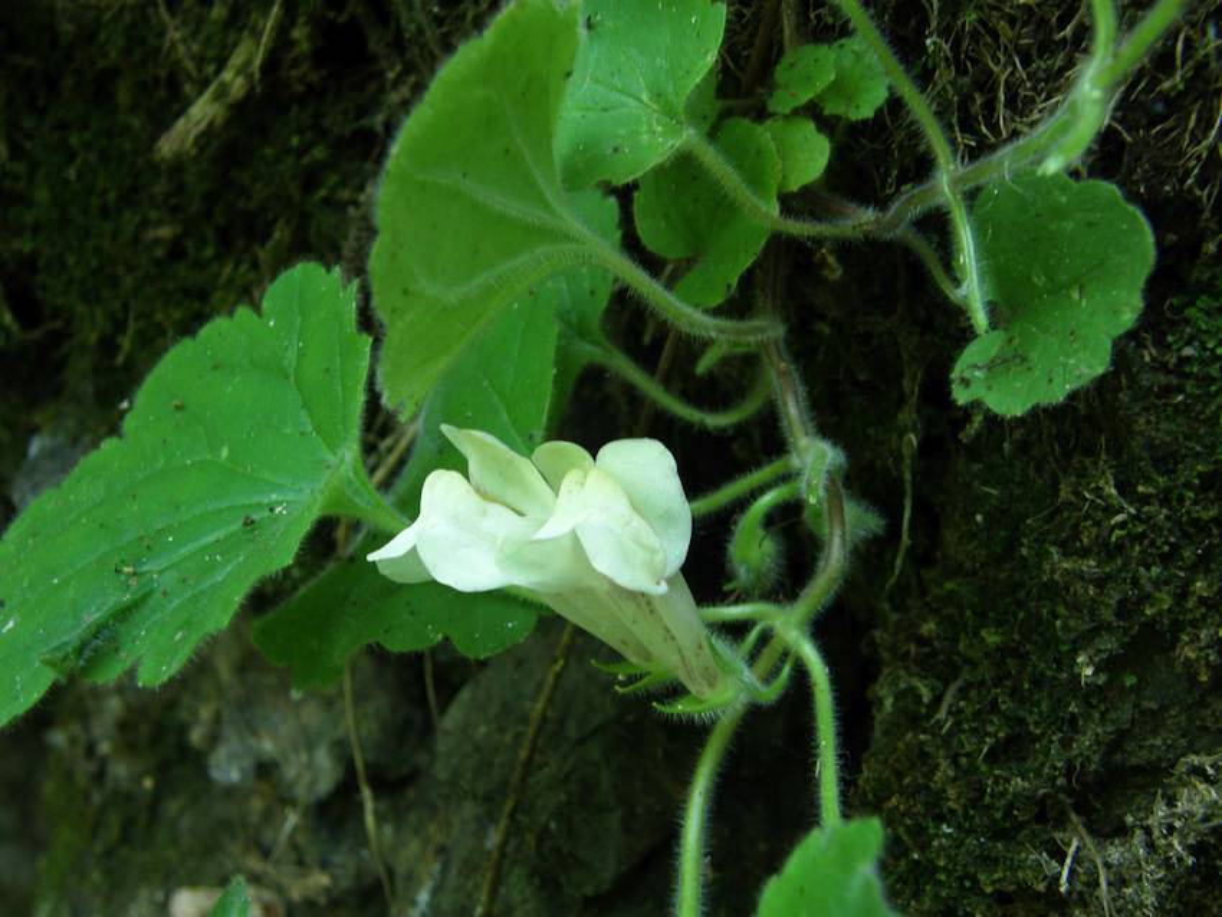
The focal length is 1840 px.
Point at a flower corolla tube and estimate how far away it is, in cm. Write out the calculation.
Pixel: (570, 544)
Edge pixels: (426, 483), (725, 676)
Apparent size = sqrt((725 - 426)^2 + (676 - 483)^2) = 356 px
Actual size ≈ 3.0 cm
Depth = focal length * actual size / apparent size = 1840 * 3.0 / 356 = 15.5 cm
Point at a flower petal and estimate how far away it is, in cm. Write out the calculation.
Pixel: (651, 492)
Edge pixels: (623, 440), (686, 558)
Apparent size = sqrt((686 - 623)^2 + (558 - 440)^2) = 134 px
Actual size ≈ 1.1 cm
Depth = focal length * actual size / apparent size = 1840 * 1.1 / 134 = 15.1 cm
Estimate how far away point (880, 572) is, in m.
0.200
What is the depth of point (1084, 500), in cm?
17.4
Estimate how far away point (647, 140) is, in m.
0.172
